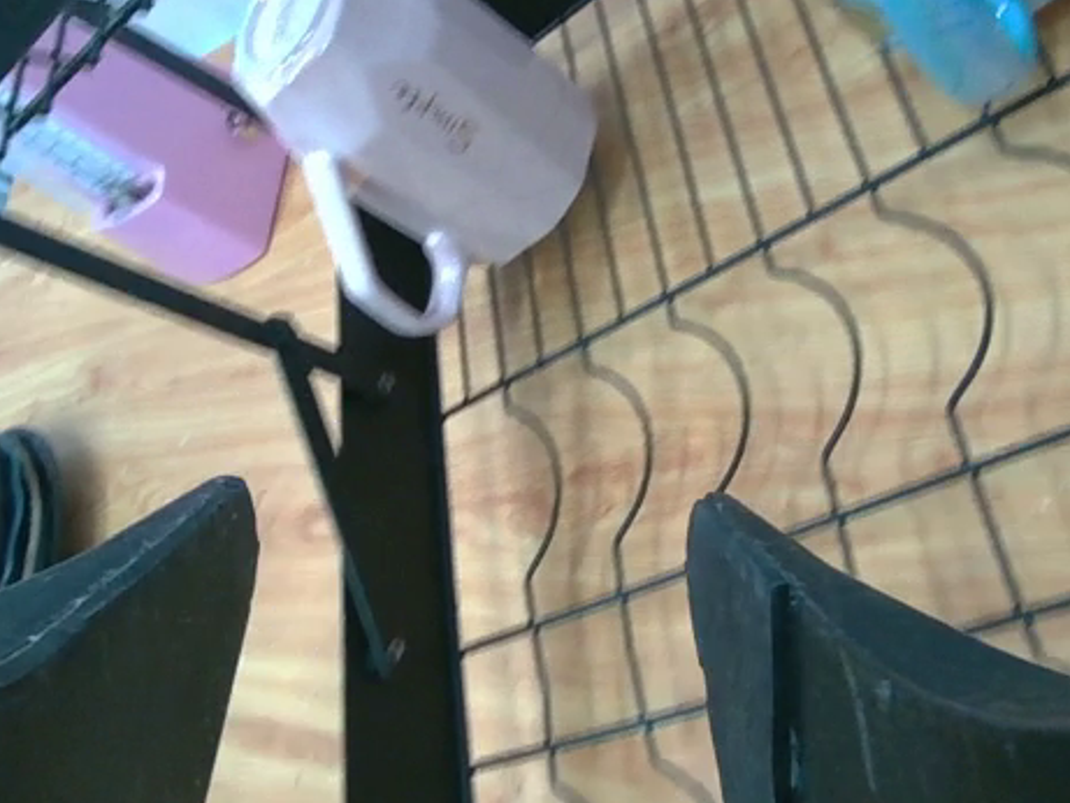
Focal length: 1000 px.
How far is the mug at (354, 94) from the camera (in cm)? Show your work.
True span ≈ 12.4 cm
Endpoints: (251, 2), (524, 247)
Span in the image = sqrt((524 - 251)^2 + (247 - 2)^2) = 367 px
Depth = focal length * true span / span in the image = 1000 * 12.4 / 367 = 33.8 cm
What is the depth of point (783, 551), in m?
0.112
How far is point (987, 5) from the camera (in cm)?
21.1
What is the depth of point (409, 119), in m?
0.318
